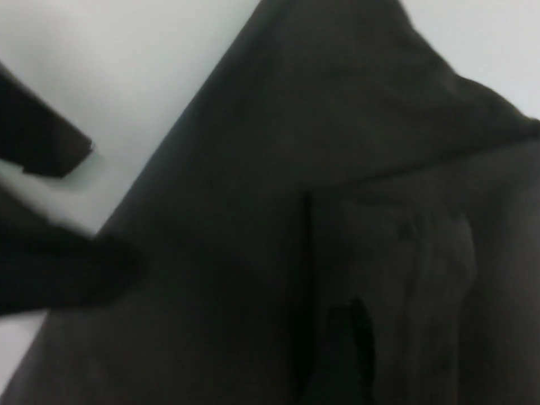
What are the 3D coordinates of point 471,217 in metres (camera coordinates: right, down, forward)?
(0.096, 0.007, 0.239)

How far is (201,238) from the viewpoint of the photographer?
256 mm

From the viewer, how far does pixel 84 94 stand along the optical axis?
10.89 inches

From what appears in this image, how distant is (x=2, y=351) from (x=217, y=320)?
0.11m

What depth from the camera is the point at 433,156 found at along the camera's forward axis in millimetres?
251

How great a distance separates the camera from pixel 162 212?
0.854ft

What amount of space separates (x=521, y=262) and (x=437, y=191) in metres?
0.05

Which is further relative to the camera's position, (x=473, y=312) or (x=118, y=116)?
(x=118, y=116)

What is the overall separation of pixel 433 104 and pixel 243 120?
9.5 cm

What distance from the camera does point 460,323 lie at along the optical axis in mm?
229

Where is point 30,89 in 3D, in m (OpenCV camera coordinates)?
(-0.128, -0.061, 0.283)

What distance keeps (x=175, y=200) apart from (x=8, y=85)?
87mm

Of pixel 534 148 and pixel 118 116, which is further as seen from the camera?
pixel 118 116

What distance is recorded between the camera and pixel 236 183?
10.14 inches

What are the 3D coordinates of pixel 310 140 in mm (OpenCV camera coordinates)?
(20, -32, 259)

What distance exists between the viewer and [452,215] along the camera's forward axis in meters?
0.24

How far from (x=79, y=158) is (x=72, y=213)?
1.21 inches

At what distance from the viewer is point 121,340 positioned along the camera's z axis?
25.1cm

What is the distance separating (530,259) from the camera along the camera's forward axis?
8.96 inches

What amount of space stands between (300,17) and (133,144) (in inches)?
4.21
